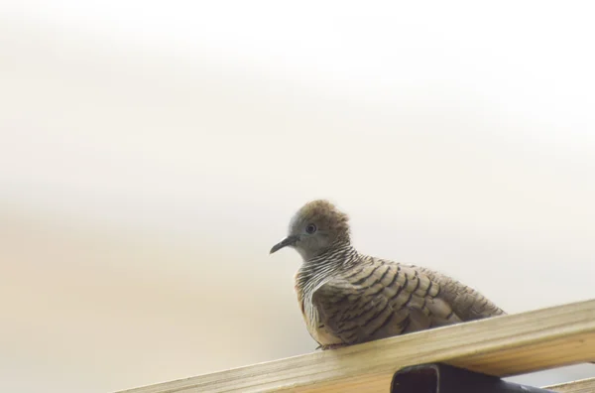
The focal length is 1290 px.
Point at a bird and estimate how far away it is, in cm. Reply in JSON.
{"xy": [367, 285], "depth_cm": 72.8}
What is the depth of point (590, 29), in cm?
103.4
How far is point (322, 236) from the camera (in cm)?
80.7
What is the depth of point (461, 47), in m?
1.052
